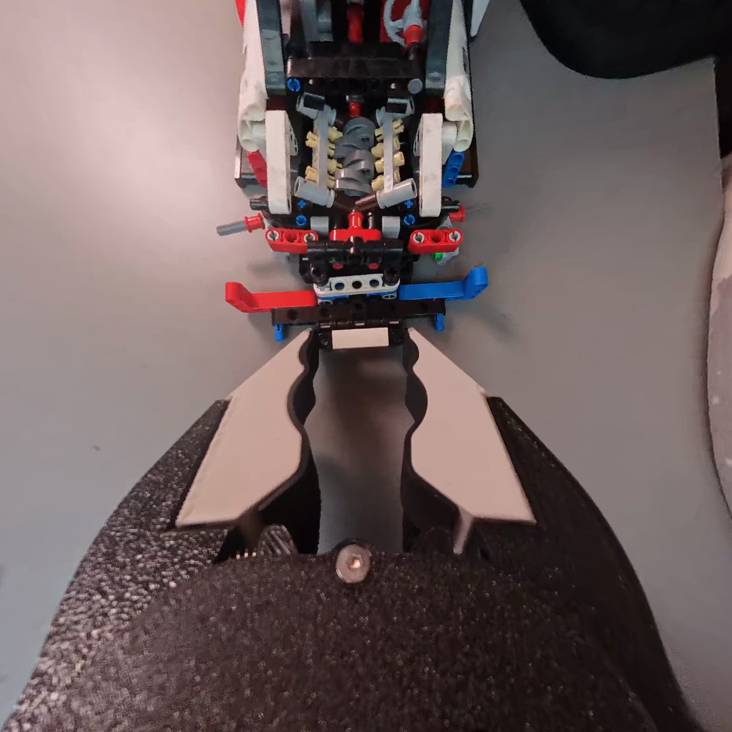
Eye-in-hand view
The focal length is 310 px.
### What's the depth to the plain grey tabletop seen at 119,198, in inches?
6.6 in

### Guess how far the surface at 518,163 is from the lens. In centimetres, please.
17.2 cm

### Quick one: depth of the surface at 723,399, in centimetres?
15.1 cm

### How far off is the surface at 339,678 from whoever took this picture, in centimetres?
4.0 cm

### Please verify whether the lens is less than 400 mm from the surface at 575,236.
yes

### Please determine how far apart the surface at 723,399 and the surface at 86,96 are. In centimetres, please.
37.5 cm

